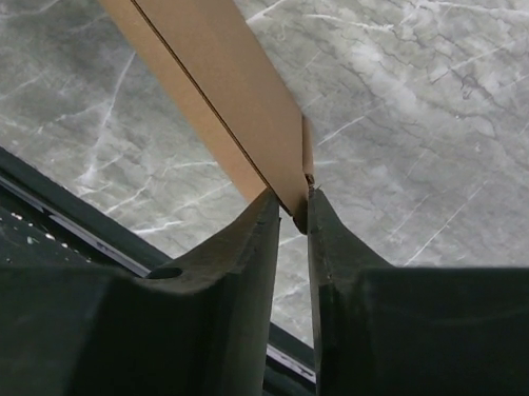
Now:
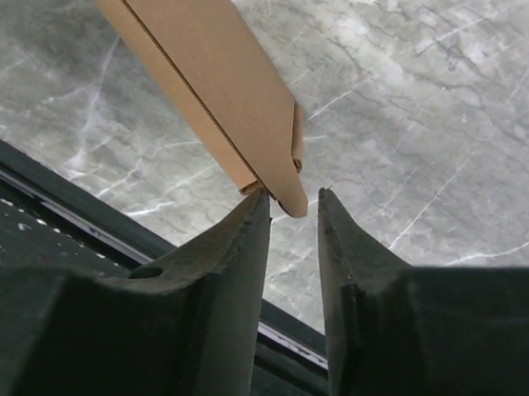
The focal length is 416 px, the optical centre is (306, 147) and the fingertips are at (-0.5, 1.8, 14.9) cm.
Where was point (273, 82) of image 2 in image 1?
[285, 99]
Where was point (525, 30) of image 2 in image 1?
out of view
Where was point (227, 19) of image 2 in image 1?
[241, 34]
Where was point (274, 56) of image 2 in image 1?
[287, 80]
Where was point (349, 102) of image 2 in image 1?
[361, 128]
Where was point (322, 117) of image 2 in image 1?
[333, 142]
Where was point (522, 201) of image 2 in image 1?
out of view
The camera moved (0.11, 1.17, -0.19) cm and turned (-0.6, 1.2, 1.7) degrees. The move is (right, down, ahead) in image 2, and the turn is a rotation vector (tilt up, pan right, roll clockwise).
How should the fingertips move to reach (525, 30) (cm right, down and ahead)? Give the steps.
In image 1: out of view, so can't triangulate
Depth by eye ≈ 22.6 cm
Right of the camera = (x − centre x) × depth ÷ focal length = (525 − 306) × 22.6 ÷ 416 = 11.9 cm
Down from the camera = (y − centre y) × depth ÷ focal length = (30 − 147) × 22.6 ÷ 416 = -6.4 cm
Offset = (right, down, depth) − fingertips = (11.9, -6.4, 22.6) − (-0.5, 1.8, 14.9) = (12.4, -8.2, 7.7) cm
Between the fingers? no
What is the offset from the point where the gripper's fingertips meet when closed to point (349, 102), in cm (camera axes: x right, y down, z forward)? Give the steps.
In image 1: (361, 128)
Lens distortion: small
With the camera's turn undone = (361, 128) rotated by (0.6, -1.2, -1.7) degrees = (352, 122)
Parallax in y = 122 − 102 = 20 px
Pixels from centre = 122 − 147 = -25 px
Depth = (focal length × move down − pixels from centre × move ahead) ÷ parallax = (416 × 1.17 − (-25) × (-0.19)) ÷ 20 = (486.72 − 4.75) ÷ 20 = 481.97 ÷ 20 = 24.1 cm
Right of the camera = (x − centre x) × depth ÷ focal length = (349 − 306) × 24.1 ÷ 416 = 2.5 cm
Down from the camera = (y − centre y) × depth ÷ focal length = (102 − 147) × 24.1 ÷ 416 = -2.6 cm
Offset = (right, down, depth) − fingertips = (2.5, -2.6, 24.1) − (-0.5, 1.8, 14.9) = (3.0, -4.4, 9.2) cm
Between the fingers? no
